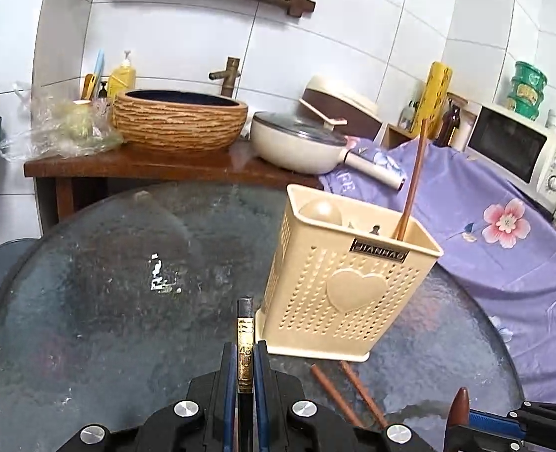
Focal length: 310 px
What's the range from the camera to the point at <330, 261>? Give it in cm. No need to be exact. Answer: around 24cm
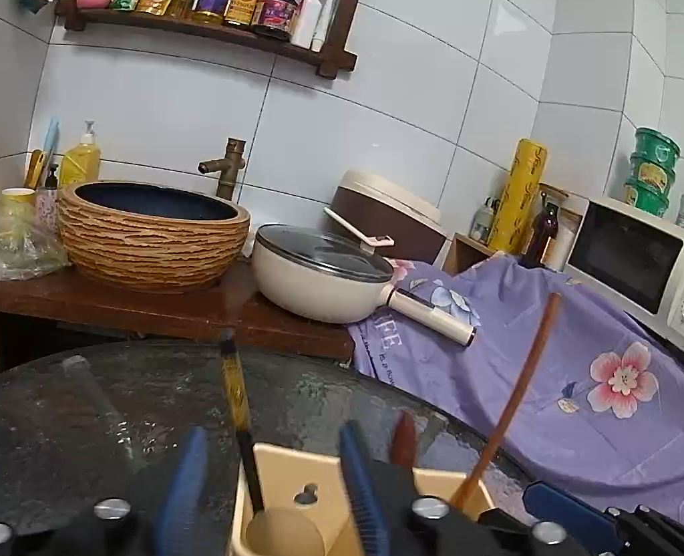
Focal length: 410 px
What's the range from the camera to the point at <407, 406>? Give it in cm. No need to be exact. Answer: around 60cm
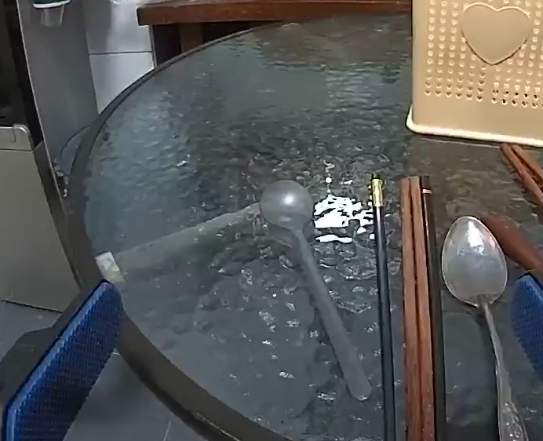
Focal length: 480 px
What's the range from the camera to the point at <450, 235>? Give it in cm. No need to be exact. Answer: around 27cm
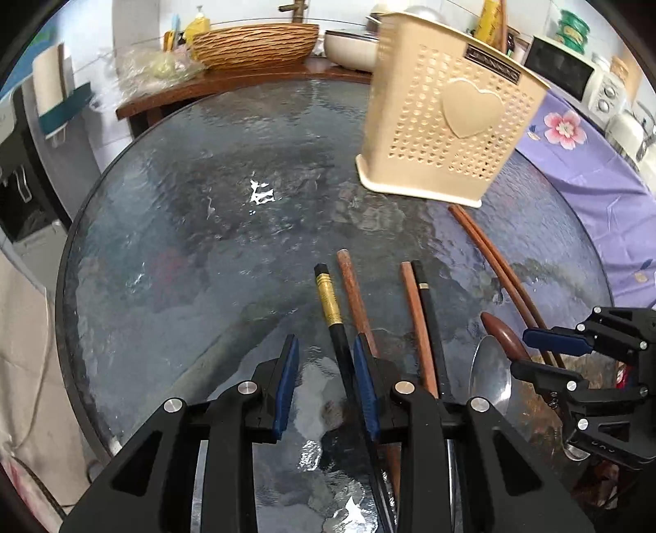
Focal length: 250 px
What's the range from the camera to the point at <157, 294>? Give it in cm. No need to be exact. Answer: around 14cm
